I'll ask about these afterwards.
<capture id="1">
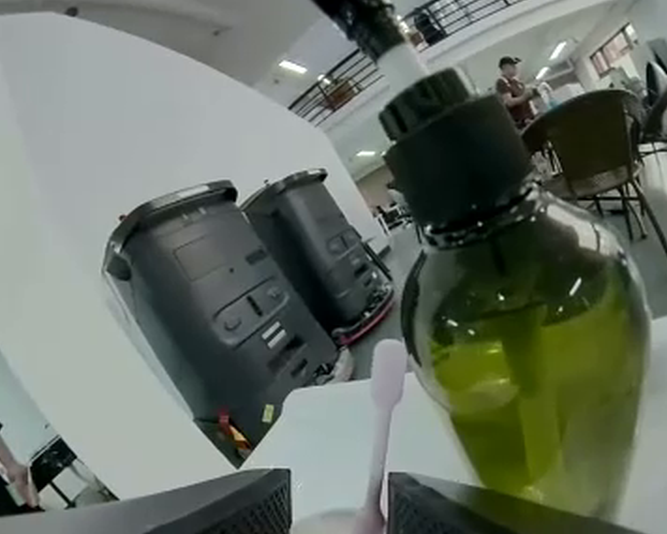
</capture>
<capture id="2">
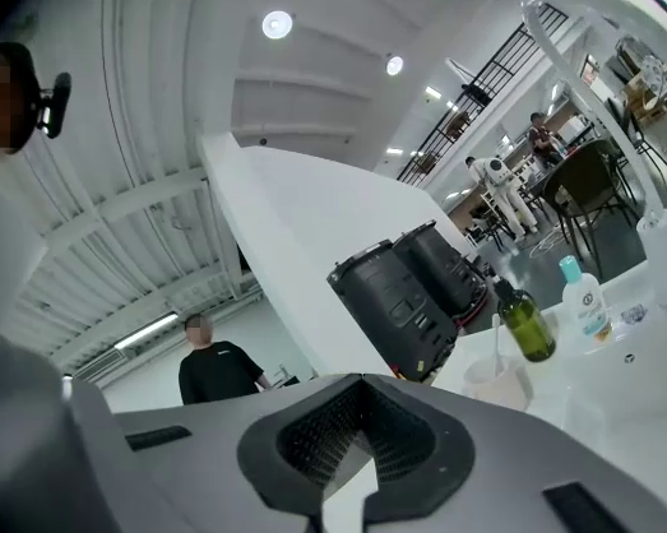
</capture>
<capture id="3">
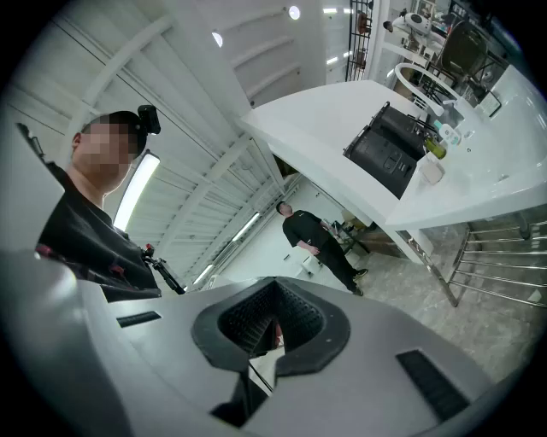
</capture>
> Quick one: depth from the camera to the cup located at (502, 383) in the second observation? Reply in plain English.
The cup located at (502, 383) in the second observation has a depth from the camera of 20.0 cm.
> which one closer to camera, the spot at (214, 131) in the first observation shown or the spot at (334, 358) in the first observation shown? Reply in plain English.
In the depth comparison of the spot at (214, 131) in the first observation shown and the spot at (334, 358) in the first observation shown, the closer one is the spot at (334, 358) in the first observation shown.
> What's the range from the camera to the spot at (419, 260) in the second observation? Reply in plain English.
The depth of the spot at (419, 260) in the second observation is 167.0 cm.
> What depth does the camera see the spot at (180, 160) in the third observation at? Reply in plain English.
By my estimate, the spot at (180, 160) in the third observation is 151.7 cm from the camera.
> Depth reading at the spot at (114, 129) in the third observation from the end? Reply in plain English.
The spot at (114, 129) in the third observation from the end has a depth from the camera of 150.8 cm.
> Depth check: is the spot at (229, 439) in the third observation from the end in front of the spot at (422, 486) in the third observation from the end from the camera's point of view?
No
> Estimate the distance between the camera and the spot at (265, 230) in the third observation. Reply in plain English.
From the lens, the spot at (265, 230) in the third observation is about 446.2 cm away.
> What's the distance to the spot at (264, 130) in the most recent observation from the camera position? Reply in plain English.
The distance between the lens and the spot at (264, 130) in the most recent observation is 133.5 cm.
